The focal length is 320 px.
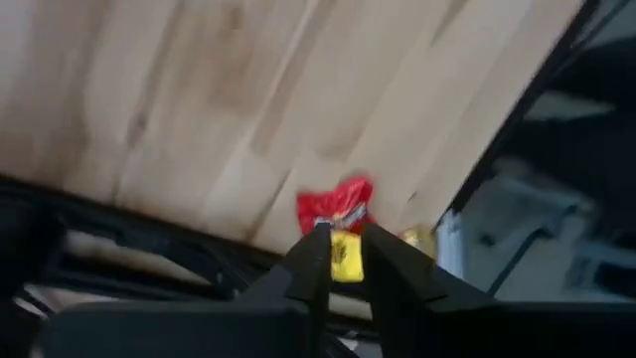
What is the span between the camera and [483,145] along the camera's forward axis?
1.119 ft

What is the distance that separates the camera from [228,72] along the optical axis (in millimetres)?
246

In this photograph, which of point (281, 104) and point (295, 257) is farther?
point (281, 104)

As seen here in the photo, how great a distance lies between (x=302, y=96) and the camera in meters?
0.27

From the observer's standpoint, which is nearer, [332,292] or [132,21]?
[132,21]

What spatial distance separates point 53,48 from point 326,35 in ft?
0.63

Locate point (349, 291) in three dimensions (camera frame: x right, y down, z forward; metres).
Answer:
(0.034, 0.127, 0.371)

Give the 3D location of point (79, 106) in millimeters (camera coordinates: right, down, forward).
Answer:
(-177, -55, 233)

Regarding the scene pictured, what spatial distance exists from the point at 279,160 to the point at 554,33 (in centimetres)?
28.8

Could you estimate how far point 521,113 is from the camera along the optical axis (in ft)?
1.09

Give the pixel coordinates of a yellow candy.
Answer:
(345,258)

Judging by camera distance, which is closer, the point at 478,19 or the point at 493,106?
the point at 478,19

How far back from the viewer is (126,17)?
217 mm

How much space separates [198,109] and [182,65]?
3.5 centimetres

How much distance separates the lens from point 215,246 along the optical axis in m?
0.28

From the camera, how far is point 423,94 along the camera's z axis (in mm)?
301

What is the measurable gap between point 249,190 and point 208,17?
0.470 ft

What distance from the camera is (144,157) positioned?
0.26 m
